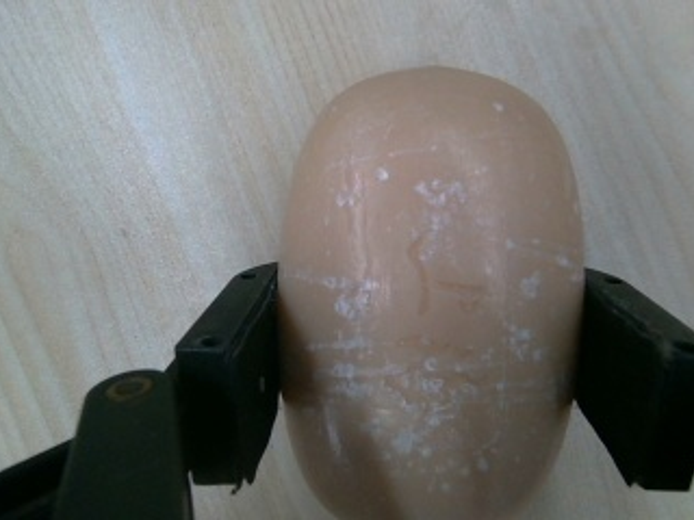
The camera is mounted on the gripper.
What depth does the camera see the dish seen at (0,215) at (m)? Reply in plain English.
I can't see the dish here.
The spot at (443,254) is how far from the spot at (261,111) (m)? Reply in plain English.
Close to 0.066 m.
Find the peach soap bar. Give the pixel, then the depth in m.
(428,293), 0.067 m
